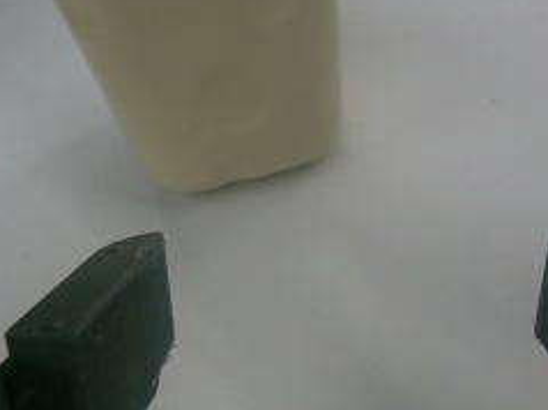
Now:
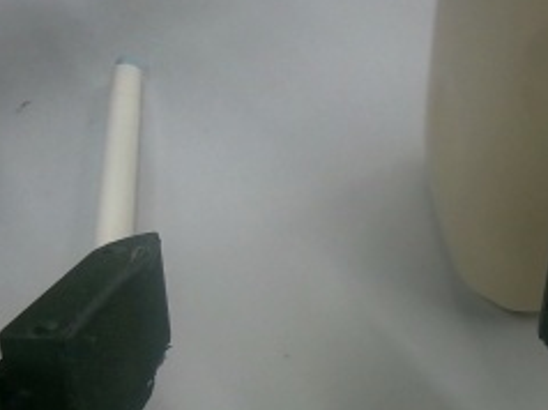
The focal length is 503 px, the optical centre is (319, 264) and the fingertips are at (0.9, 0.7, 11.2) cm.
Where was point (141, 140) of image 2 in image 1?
out of view
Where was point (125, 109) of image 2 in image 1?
out of view
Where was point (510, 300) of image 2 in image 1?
[186, 184]
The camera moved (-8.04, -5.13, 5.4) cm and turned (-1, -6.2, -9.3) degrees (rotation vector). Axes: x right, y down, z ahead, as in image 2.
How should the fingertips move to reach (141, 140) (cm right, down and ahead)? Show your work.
Match in image 1: out of view, so can't triangulate
Depth by eye ≈ 20.8 cm
Right of the camera = (x - centre x) · depth / focal length = (141 - 319) · 20.8 / 503 = -7.4 cm
Down from the camera = (y - centre y) · depth / focal length = (140 - 264) · 20.8 / 503 = -5.1 cm
From the fingertips = (right, down, depth) - fingertips = (-7.4, -5.1, 20.8) - (0.9, 0.7, 11.2) = (-8.3, -5.8, 9.6) cm
Is that point where the fingertips would close? no
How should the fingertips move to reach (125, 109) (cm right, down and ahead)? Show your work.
Match in image 1: out of view, so can't triangulate
Depth by eye ≈ 20.4 cm
Right of the camera = (x - centre x) · depth / focal length = (125 - 319) · 20.4 / 503 = -7.9 cm
Down from the camera = (y - centre y) · depth / focal length = (109 - 264) · 20.4 / 503 = -6.3 cm
From the fingertips = (right, down, depth) - fingertips = (-7.9, -6.3, 20.4) - (0.9, 0.7, 11.2) = (-8.8, -7.0, 9.2) cm
Is that point where the fingertips would close? no
